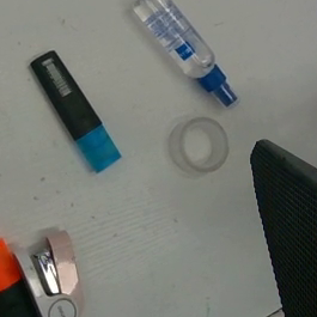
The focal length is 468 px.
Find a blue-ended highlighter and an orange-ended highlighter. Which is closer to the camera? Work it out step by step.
Blue-ended highlighter: pixel (75, 113), depth ≈ 37.5 cm
Orange-ended highlighter: pixel (13, 309), depth ≈ 32.9 cm
Compare the depths: 32.9 < 37.5
Answer: orange-ended highlighter
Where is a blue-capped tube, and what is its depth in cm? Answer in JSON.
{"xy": [181, 44], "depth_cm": 41.2}
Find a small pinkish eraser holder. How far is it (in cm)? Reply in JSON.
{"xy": [58, 278], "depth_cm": 33.6}
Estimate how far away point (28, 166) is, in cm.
36.7
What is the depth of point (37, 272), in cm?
33.1
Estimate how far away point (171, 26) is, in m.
0.411
